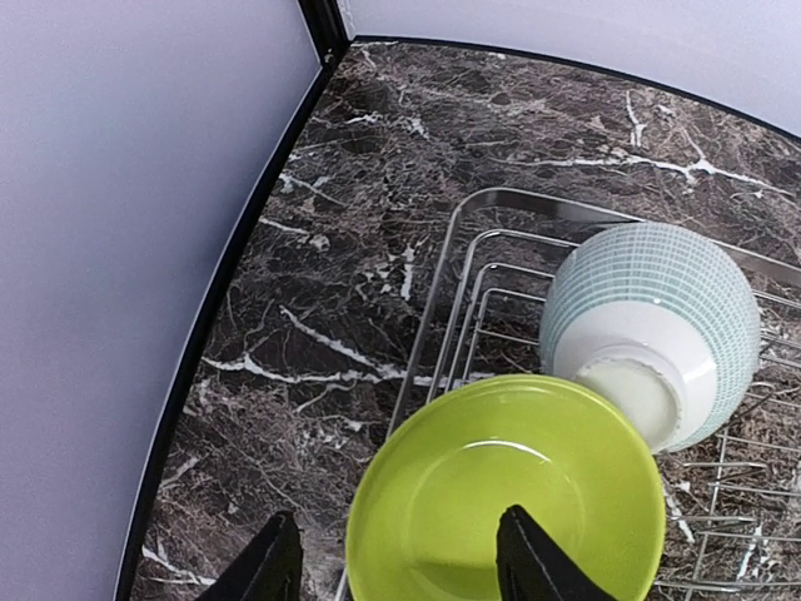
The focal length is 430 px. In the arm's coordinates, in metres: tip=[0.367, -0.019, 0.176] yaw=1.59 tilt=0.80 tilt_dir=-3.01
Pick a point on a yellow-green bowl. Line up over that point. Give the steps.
Yellow-green bowl: pixel (538, 443)
Spot straight below the gripper: (417, 508)
Error right in the image ≈ 0.044 m
Error up in the image ≈ 0.021 m
Image right, in the arm's axes = (cos(yaw), sin(yaw)) = (cos(1.59), sin(1.59)) = (-0.019, 1.000)
Image up, in the arm's axes = (-sin(yaw), cos(yaw)) = (-1.000, -0.019)
Move = error right × image right + error up × image up = 0.044 × (-0.019, 1.000) + 0.021 × (-1.000, -0.019) = (-0.022, 0.044) m
Goal = tip + move = (0.367, -0.019) + (-0.022, 0.044) = (0.345, 0.025) m
Length of the move = √((-0.022)² + 0.044²) = 0.049 m
Lined up before moving (within 0.02 m)? 0.049 ≥ 0.02, so no
